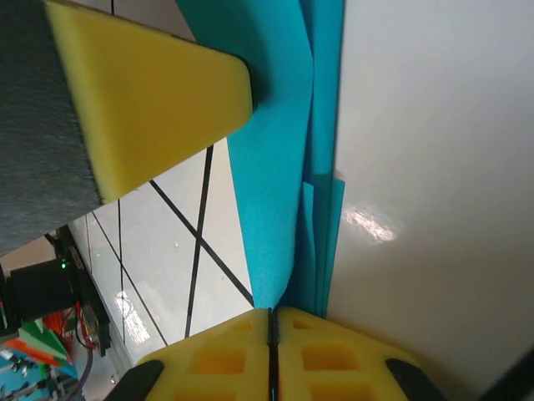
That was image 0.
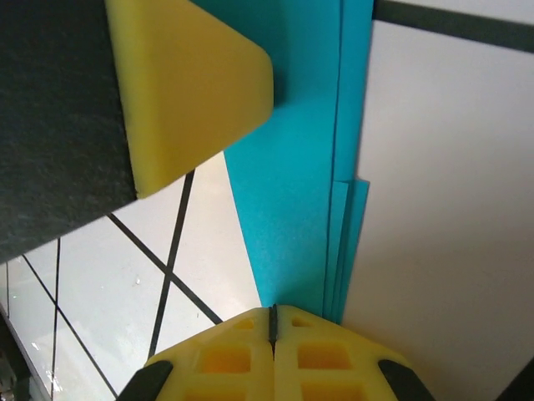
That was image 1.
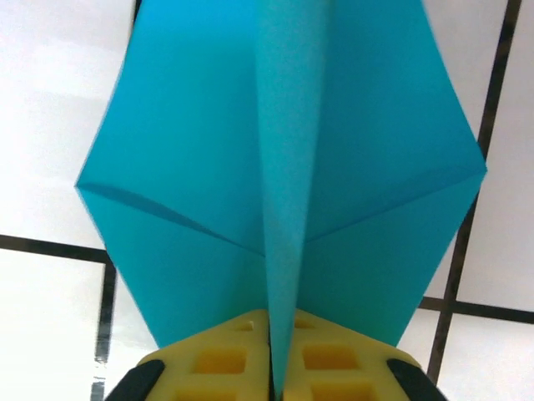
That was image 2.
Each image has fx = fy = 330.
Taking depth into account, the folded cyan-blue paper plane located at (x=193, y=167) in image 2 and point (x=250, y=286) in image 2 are 1.4in apart.
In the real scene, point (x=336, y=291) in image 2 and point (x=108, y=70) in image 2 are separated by 3.4in, point to point.
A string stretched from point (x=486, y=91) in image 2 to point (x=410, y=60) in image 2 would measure 1.0in.
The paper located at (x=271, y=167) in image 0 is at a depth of 3.4in.
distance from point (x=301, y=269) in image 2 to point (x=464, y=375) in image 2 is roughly 2.5in
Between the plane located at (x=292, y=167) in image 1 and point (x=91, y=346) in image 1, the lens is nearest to the plane located at (x=292, y=167) in image 1.
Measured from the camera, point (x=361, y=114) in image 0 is 2.7in away.
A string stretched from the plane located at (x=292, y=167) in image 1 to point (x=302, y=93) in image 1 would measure 0.7in.
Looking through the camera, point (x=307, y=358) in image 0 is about 2.8in away.
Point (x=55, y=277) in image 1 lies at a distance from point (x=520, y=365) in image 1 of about 9.4in.
